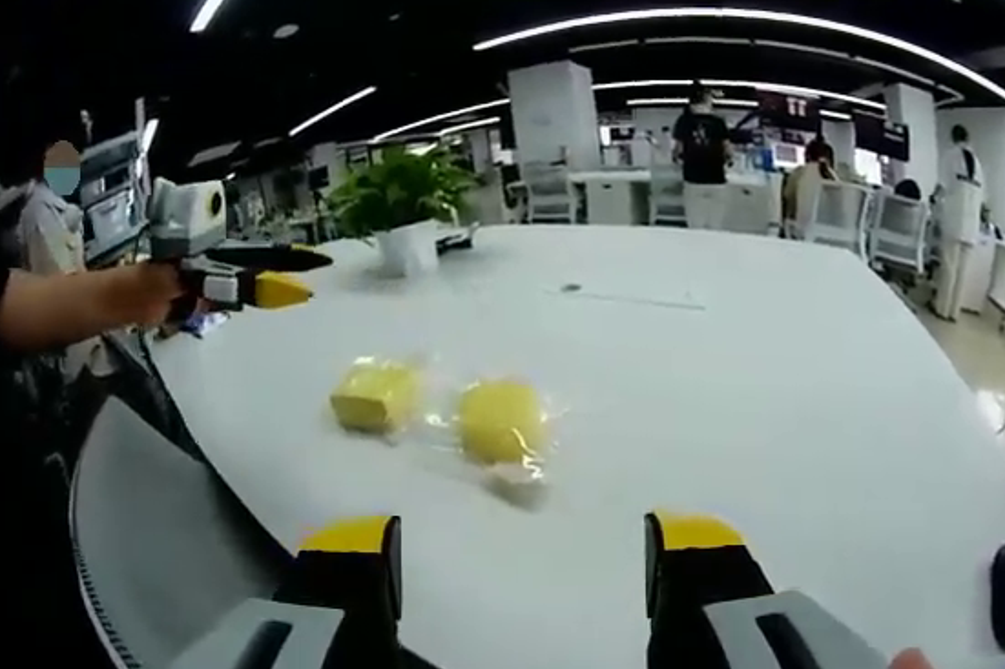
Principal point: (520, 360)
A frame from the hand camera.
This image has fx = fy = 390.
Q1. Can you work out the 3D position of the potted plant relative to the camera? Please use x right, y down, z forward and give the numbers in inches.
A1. [-11.1, -13.0, 30.9]

